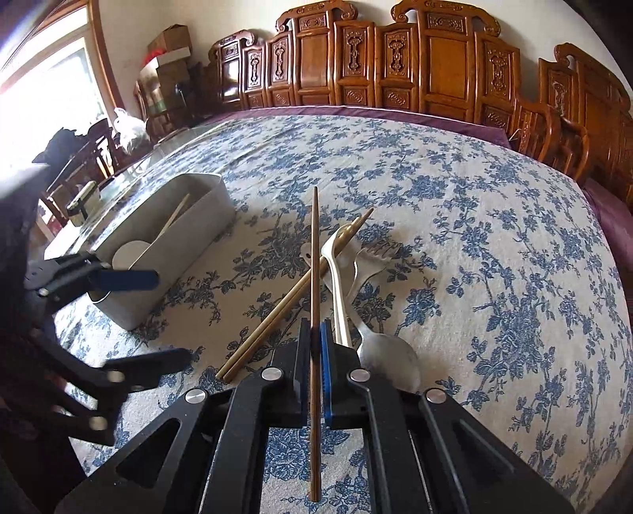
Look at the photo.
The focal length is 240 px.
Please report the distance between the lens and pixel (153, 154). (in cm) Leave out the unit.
69.8
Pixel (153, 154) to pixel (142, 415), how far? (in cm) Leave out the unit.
91.2
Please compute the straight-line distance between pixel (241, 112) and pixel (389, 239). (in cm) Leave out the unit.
159.2
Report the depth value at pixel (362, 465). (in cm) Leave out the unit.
11.1
